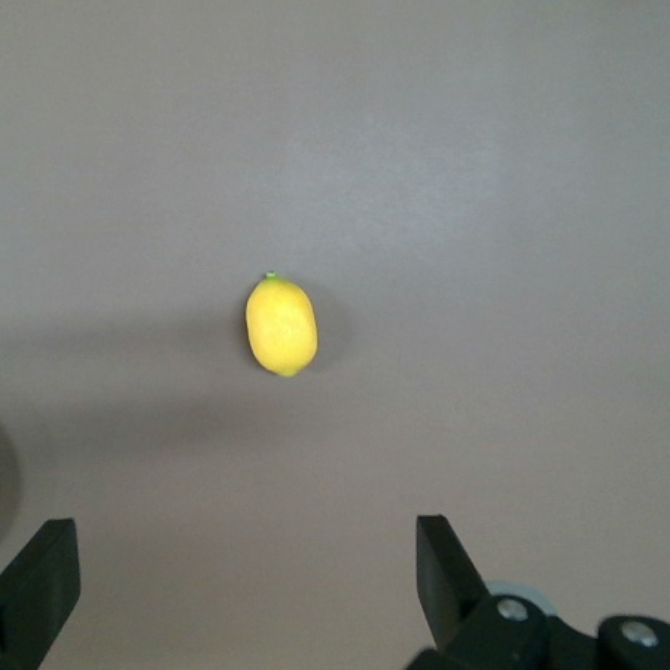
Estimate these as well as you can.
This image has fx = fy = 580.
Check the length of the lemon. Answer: 85 mm
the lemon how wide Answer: 58 mm
